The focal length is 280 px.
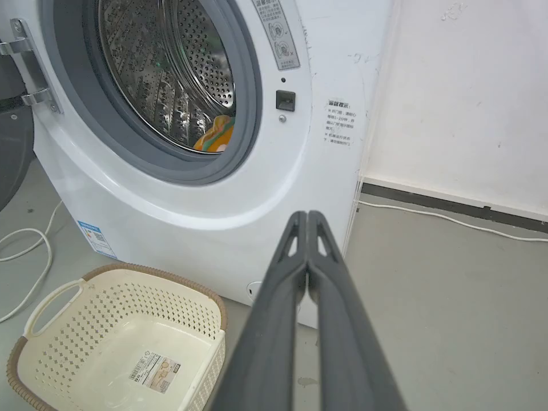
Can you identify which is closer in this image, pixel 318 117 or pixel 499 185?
pixel 318 117

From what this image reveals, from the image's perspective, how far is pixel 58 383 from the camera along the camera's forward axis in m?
0.501

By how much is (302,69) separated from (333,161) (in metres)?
0.105

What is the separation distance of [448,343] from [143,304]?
65.8cm

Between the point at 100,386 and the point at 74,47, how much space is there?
0.584 meters

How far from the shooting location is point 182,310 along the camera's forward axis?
0.579m

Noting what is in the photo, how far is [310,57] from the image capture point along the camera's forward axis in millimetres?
263

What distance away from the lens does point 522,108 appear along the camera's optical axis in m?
0.626

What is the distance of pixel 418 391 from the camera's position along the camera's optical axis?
19.74 inches

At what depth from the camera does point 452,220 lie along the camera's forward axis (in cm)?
82.6

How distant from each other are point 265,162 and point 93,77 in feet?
1.108

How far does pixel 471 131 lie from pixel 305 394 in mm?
756

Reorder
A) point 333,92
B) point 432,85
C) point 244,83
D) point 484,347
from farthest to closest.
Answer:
point 432,85 > point 484,347 > point 244,83 > point 333,92

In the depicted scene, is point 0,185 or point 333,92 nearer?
point 333,92

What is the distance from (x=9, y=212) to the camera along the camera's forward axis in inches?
36.92

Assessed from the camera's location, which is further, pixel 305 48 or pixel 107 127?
pixel 107 127

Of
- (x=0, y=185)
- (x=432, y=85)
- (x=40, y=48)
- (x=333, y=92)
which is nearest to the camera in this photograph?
(x=333, y=92)

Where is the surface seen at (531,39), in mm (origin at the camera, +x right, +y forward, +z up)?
(572, 546, 371)

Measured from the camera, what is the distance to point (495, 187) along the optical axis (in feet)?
2.498

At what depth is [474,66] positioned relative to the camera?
0.620 meters

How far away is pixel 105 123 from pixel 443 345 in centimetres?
78.1

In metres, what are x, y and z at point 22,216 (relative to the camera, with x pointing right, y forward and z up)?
(-0.791, 0.922, -0.035)

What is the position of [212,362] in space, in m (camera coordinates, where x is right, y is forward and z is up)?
(-0.092, 0.427, -0.236)
